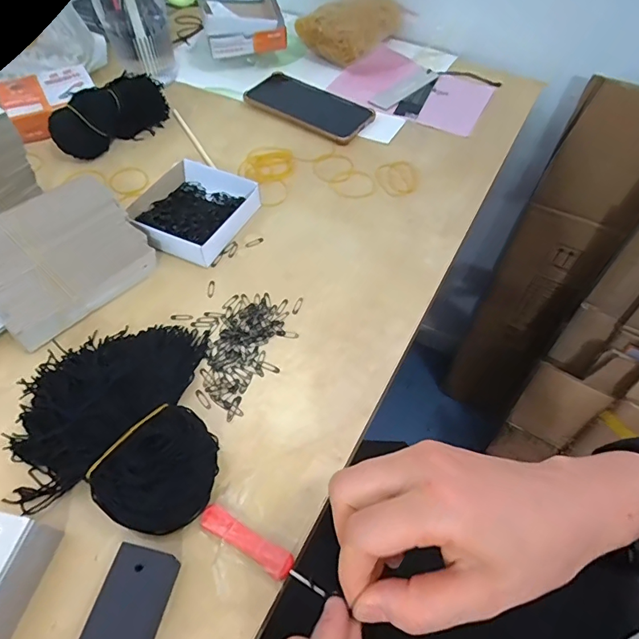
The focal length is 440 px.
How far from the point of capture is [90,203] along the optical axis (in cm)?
40.0

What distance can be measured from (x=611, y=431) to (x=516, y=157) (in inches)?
19.72

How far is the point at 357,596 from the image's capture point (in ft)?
0.676

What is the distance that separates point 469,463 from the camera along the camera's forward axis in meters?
0.211

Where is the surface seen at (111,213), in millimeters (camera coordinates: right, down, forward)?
(-190, -97, 405)

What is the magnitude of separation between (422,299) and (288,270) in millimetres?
129

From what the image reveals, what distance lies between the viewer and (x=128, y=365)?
0.331 meters

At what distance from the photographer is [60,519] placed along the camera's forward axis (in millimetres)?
289

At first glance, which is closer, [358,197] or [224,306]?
[224,306]

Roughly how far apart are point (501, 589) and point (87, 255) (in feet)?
1.265

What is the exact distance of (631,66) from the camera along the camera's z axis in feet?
1.819

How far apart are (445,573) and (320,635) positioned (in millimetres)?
63

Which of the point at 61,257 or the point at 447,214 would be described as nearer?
the point at 61,257

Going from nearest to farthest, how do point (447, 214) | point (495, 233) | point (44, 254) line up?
point (44, 254) → point (447, 214) → point (495, 233)

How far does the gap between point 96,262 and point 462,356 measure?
819mm

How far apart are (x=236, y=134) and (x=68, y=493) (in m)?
0.454

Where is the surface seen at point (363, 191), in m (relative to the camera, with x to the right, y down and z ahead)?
(0.049, -0.143, 0.493)

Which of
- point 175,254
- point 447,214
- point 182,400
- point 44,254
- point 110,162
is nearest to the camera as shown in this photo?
point 182,400

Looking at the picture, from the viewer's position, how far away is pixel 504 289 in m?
0.909

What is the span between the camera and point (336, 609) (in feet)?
0.687

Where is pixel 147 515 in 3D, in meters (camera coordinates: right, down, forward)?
(-0.103, 0.117, 0.265)

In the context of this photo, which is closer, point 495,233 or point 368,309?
point 368,309

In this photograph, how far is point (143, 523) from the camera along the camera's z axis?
0.883 ft
